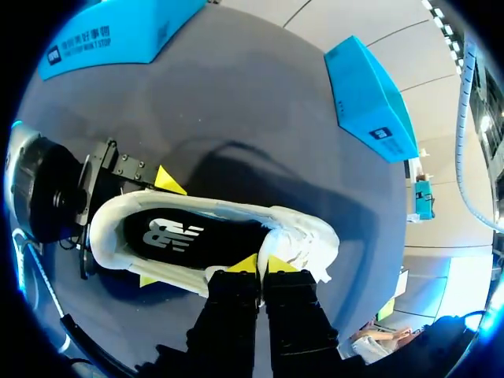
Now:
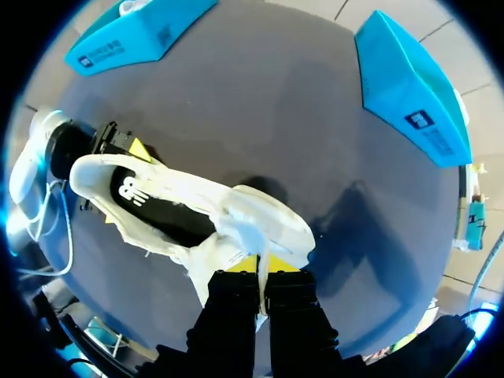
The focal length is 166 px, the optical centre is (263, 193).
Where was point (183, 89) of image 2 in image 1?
[191, 104]
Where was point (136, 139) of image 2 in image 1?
[161, 168]
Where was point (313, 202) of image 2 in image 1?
[319, 209]
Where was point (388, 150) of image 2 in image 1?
[356, 158]
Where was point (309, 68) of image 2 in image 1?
[300, 92]
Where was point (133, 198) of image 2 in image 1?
[171, 245]
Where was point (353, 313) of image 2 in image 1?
[354, 287]
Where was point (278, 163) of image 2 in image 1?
[293, 182]
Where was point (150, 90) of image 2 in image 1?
[144, 100]
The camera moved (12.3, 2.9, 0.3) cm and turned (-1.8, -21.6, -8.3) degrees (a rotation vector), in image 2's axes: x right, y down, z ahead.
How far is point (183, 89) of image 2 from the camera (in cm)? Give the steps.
Match in image 1: (191, 104)
Lens distortion: too large to triangulate
Estimated depth ≈ 20.6 cm
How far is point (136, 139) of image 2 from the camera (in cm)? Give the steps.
Match in image 1: (161, 168)
Lens distortion: too large to triangulate
Estimated depth ≈ 15.6 cm
